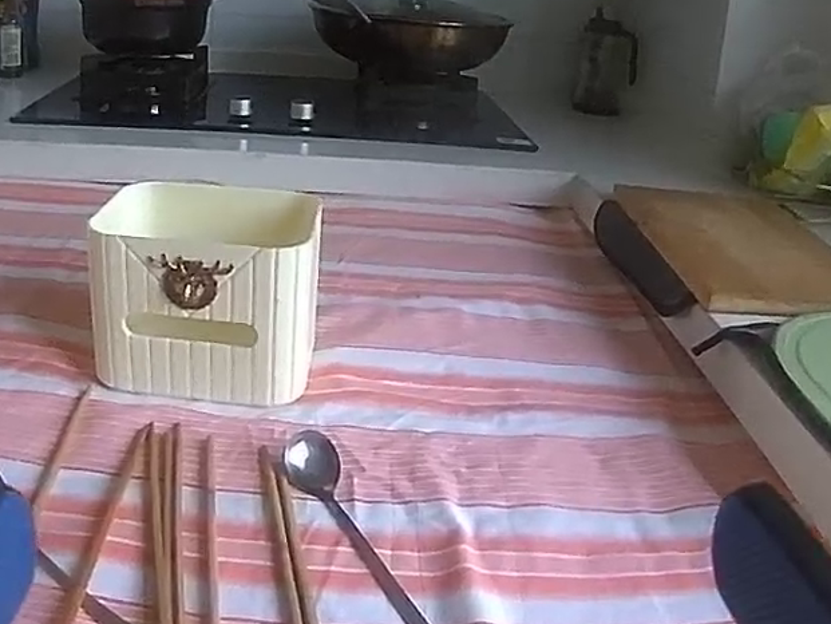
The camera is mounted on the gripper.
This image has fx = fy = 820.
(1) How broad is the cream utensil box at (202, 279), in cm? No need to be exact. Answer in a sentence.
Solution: The cream utensil box at (202, 279) has a width of 16 cm.
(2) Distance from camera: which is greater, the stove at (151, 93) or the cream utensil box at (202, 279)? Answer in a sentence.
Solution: Looking at the stove at (151, 93) and the cream utensil box at (202, 279), the one further back is the stove.
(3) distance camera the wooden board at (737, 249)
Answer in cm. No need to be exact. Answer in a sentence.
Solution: Measured from the camera, the wooden board at (737, 249) is 75 cm away.
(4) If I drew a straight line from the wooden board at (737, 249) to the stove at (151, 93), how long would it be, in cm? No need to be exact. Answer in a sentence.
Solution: The vector from the wooden board at (737, 249) to the stove at (151, 93) has a length of 87 cm.
